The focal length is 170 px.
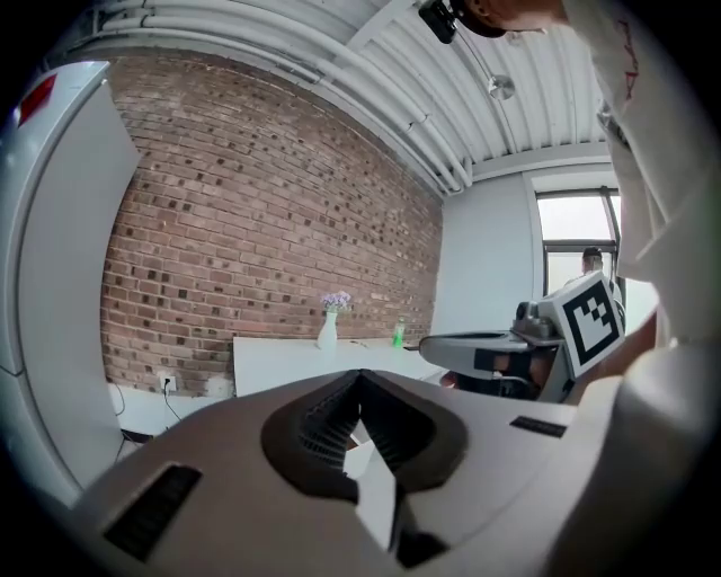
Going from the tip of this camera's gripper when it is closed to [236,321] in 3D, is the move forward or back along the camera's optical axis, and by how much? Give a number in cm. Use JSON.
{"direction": "forward", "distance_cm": 64.4}

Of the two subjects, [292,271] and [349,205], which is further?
[349,205]

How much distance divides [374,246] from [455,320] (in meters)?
1.27

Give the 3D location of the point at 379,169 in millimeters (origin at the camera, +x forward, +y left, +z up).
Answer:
(1305, -156, 1033)

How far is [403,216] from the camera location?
60.03 inches

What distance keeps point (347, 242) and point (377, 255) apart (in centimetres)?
29.8

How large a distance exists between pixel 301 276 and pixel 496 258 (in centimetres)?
187.7

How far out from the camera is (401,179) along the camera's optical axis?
4.900ft

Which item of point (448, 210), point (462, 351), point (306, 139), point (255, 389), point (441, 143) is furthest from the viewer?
point (448, 210)

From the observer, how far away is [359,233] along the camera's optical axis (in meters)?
1.22

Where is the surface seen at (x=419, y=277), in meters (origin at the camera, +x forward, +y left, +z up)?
(1.732, -0.613, 0.109)

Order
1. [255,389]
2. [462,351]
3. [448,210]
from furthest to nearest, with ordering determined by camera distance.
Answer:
[448,210], [255,389], [462,351]

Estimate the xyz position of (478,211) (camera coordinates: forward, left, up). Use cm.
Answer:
(171.1, -140.3, 92.4)

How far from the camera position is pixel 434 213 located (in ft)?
6.21

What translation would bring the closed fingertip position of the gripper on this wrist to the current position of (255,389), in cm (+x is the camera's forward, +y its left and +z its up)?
(28.1, 30.4, -23.0)

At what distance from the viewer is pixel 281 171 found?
0.83 m

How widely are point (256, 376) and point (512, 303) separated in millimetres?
2015

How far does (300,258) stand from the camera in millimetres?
955

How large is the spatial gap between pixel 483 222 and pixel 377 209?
1327mm

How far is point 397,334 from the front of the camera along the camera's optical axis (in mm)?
1173

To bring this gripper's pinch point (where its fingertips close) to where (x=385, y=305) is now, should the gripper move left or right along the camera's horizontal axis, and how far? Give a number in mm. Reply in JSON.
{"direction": "right", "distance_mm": 202}

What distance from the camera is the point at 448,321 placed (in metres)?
1.81

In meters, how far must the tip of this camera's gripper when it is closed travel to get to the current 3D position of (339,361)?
0.72

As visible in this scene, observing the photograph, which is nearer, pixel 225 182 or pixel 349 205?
pixel 225 182

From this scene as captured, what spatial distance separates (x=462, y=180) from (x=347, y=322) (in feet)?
6.73

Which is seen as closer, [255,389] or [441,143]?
[255,389]

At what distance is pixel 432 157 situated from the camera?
134.6 cm
